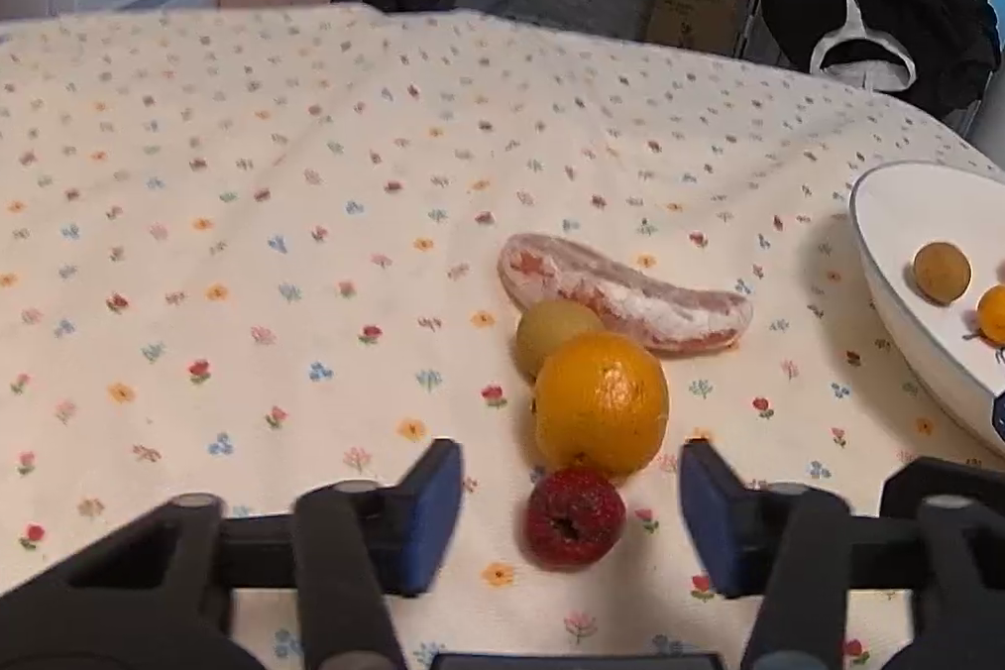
Prompt: If someone slid the peeled pink citrus segment over to the red berry, would it travel up or down in the frame?
Response: down

Prompt: is the red berry less than 50 millimetres across
True or false?
Response: True.

